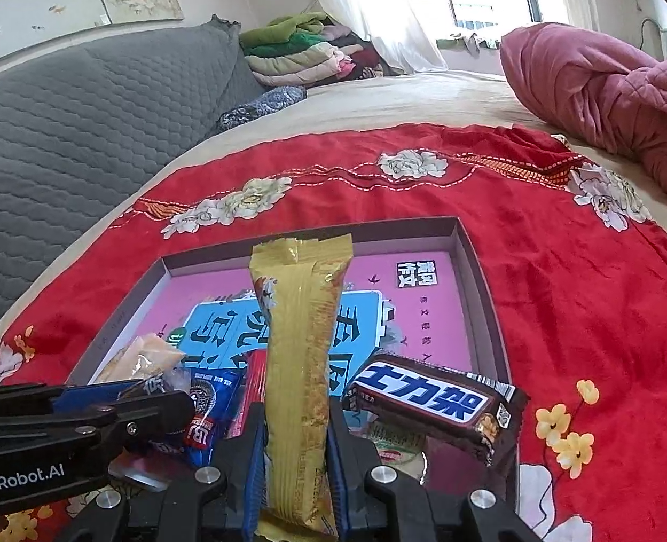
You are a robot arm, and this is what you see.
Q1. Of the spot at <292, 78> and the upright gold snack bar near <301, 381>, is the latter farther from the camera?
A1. No

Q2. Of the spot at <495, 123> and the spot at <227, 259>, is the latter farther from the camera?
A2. No

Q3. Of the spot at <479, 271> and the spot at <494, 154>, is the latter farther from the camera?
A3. Yes

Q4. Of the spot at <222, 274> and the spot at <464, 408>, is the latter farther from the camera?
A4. No

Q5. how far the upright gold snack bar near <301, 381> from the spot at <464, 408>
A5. Approx. 2.6 inches

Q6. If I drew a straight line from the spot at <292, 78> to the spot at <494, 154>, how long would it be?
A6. Approx. 61.1 inches

